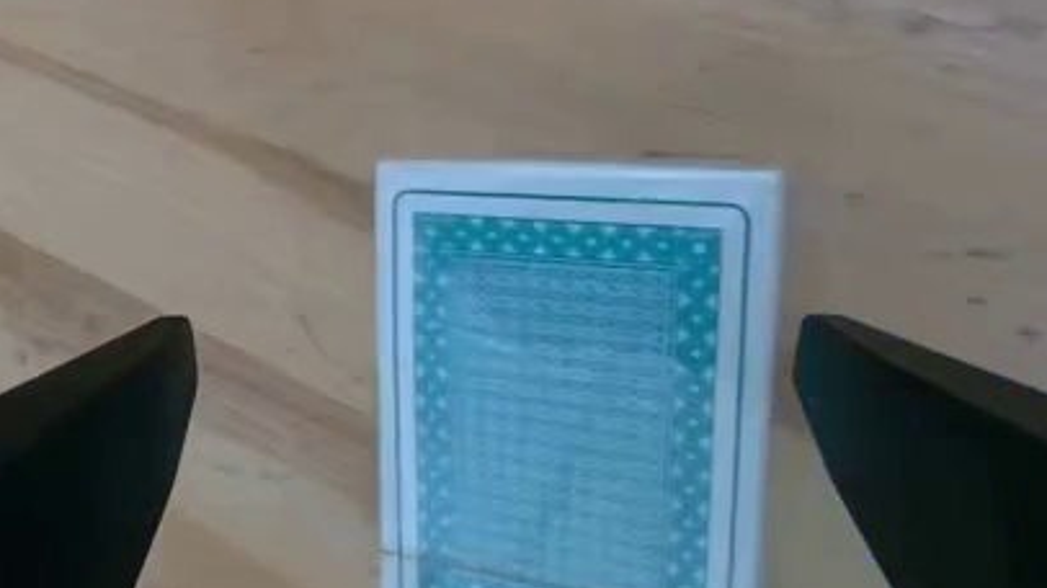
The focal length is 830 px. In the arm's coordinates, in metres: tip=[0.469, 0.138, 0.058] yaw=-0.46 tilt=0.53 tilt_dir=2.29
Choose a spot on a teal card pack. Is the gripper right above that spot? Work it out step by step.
Teal card pack: pixel (578, 277)
Going straight down, the gripper lands at: (563, 295)
Error right in the picture ≈ 0.002 m
Error up in the picture ≈ 0.003 m
Picture right, in the arm's axes = (cos(yaw), sin(yaw)) = (cos(-0.46), sin(-0.46)) = (0.896, -0.444)
Picture up, in the arm's axes = (-sin(yaw), cos(yaw)) = (0.444, 0.896)
Move = error right × picture right + error up × picture up = 0.002 × (0.896, -0.444) + 0.003 × (0.444, 0.896) = (0.003, 0.002) m
Goal = tip + move = (0.469, 0.138) + (0.003, 0.002) = (0.472, 0.140) m
Distance to move = √(0.003² + 0.002²) = 0.004 m
Lined up (within 0.02 m)? 0.004 < 0.02, so yes
